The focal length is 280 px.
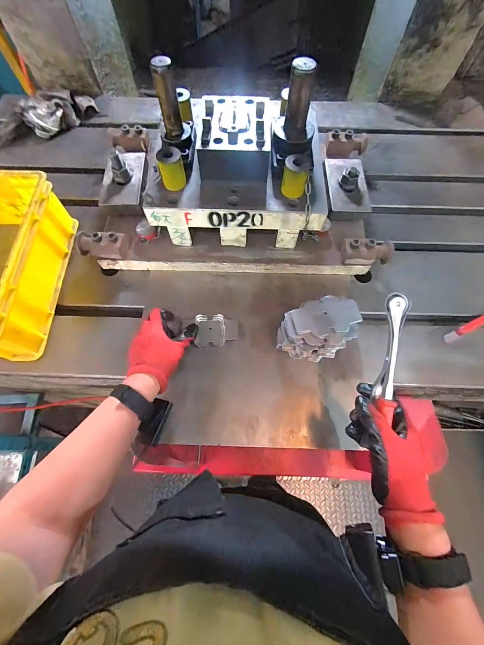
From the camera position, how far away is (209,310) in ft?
1.866

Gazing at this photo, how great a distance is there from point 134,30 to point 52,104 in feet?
4.917

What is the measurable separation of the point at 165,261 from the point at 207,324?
165mm

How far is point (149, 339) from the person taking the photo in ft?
1.452

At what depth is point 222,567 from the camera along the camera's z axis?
0.707 ft

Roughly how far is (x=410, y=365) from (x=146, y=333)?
524 millimetres

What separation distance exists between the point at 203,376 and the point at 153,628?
34.7 cm

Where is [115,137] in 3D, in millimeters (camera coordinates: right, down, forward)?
(-325, -477, 720)

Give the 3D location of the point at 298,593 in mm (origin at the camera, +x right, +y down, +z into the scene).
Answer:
(42, 201, 207)

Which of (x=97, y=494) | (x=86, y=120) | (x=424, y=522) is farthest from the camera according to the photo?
(x=86, y=120)

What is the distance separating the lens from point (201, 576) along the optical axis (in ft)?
0.669

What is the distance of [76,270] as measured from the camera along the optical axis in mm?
587

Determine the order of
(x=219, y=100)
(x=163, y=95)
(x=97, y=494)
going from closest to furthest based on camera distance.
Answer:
1. (x=97, y=494)
2. (x=163, y=95)
3. (x=219, y=100)

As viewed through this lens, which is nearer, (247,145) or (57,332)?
(247,145)

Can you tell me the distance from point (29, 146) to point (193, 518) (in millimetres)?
1058

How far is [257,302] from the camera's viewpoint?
0.569 metres

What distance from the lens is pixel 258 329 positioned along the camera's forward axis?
541mm

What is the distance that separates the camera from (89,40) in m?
0.863

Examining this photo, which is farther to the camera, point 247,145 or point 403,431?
point 247,145

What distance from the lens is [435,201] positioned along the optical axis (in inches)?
30.25

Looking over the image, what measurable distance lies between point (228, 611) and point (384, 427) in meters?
0.237

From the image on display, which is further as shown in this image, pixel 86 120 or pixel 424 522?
pixel 86 120

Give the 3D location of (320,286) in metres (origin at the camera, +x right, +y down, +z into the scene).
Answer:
(0.165, -0.075, 0.585)
